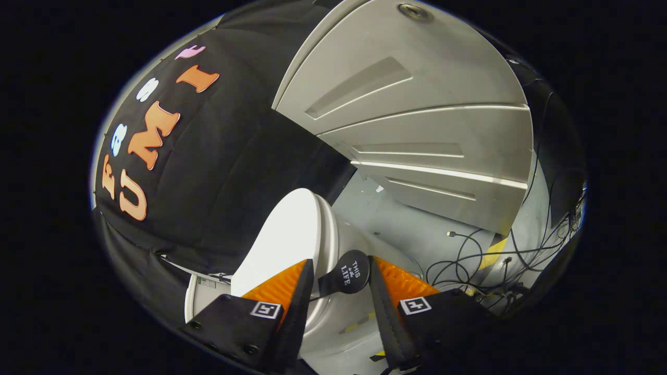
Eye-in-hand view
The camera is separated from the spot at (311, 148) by 1.05 metres.
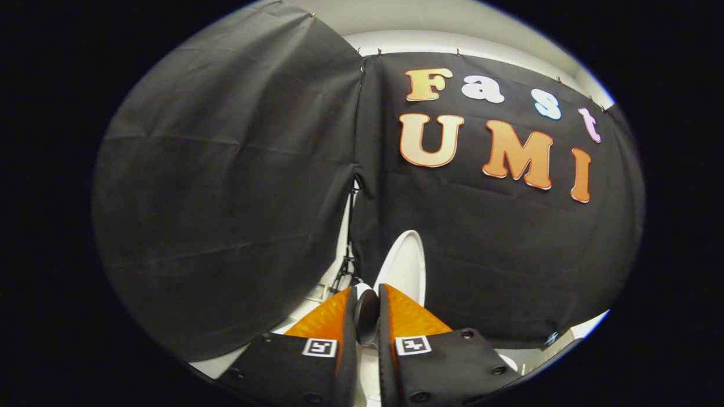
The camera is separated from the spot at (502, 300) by 0.73 metres.
